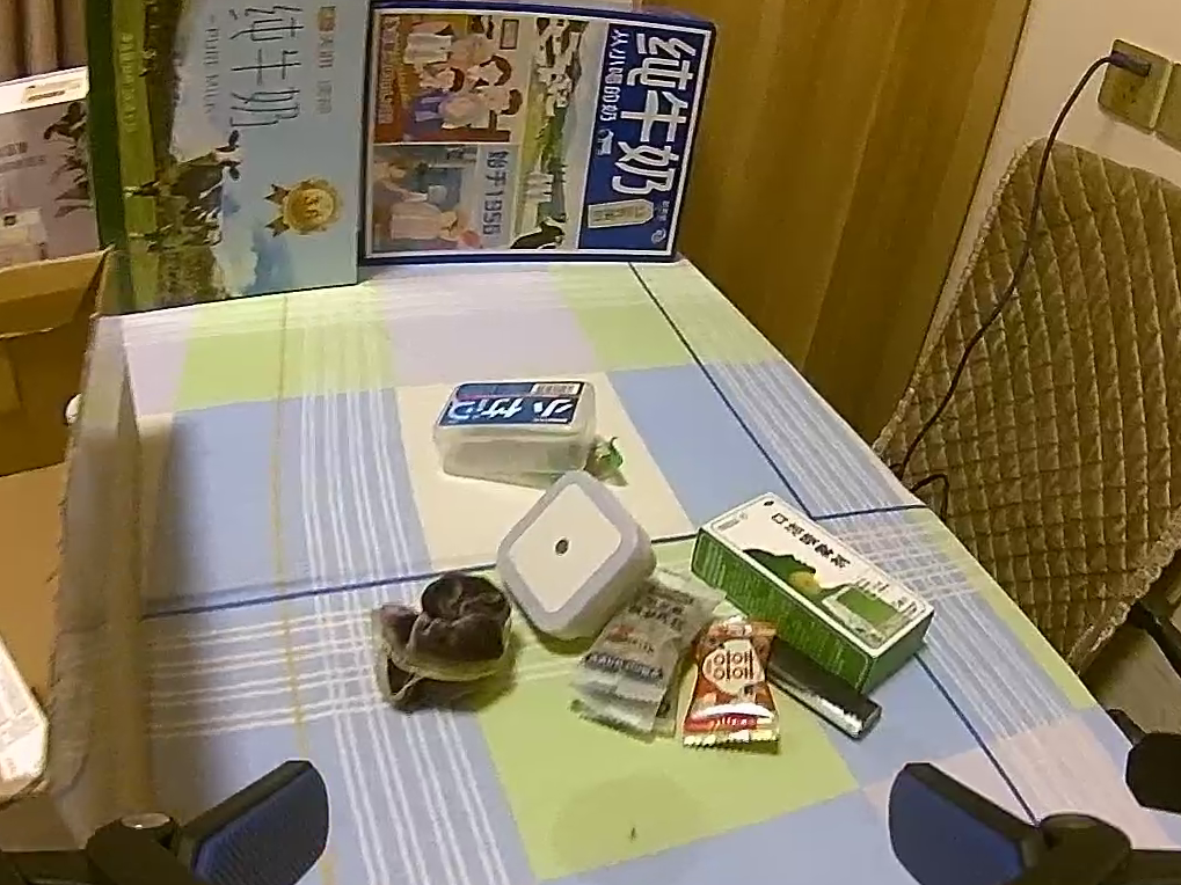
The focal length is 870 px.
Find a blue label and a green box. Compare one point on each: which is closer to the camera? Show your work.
Blue label: pixel (642, 121), depth ≈ 65.7 cm
Green box: pixel (784, 570), depth ≈ 42.1 cm
Depths: 42.1 < 65.7
Closer: green box
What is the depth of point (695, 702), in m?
0.376
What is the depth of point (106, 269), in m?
0.361
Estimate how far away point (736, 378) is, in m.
0.615
